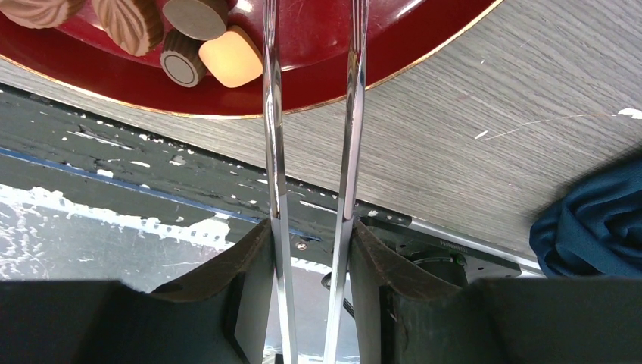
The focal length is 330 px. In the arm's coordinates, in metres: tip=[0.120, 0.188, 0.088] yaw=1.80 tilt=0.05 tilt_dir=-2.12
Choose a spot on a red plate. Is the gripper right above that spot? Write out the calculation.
Red plate: at (70, 53)
Going straight down, the gripper lands at: (316, 115)
Error right in the image ≈ -0.123 m
Error up in the image ≈ 0.047 m
Image right, in the arm's axes = (cos(yaw), sin(yaw)) = (cos(1.80), sin(1.80)) = (-0.227, 0.974)
Image up, in the arm's axes = (-sin(yaw), cos(yaw)) = (-0.974, -0.227)
Move = error right × image right + error up × image up = -0.123 × (-0.227, 0.974) + 0.047 × (-0.974, -0.227) = (-0.018, -0.130) m
Goal = tip + move = (0.120, 0.188) + (-0.018, -0.130) = (0.102, 0.058) m
Length of the move = √((-0.018)² + (-0.130)²) = 0.131 m
Lined up (within 0.02 m)? 0.131 ≥ 0.02, so no
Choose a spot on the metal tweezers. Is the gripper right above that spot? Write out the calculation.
Metal tweezers: at (275, 155)
Going straight down, the gripper lands at: (316, 115)
Error right in the image ≈ -0.012 m
Error up in the image ≈ 0.043 m, after correcting for the viewing angle (in raw pixels, the point is below the landing spot)
Image right, in the arm's axes = (cos(yaw), sin(yaw)) = (cos(1.80), sin(1.80)) = (-0.227, 0.974)
Image up, in the arm's axes = (-sin(yaw), cos(yaw)) = (-0.974, -0.227)
Move = error right × image right + error up × image up = -0.012 × (-0.227, 0.974) + 0.043 × (-0.974, -0.227) = (-0.039, -0.021) m
Goal = tip + move = (0.120, 0.188) + (-0.039, -0.021) = (0.081, 0.167) m
Length of the move = √((-0.039)² + (-0.021)²) = 0.044 m
Lined up (within 0.02 m)? 0.044 ≥ 0.02, so no
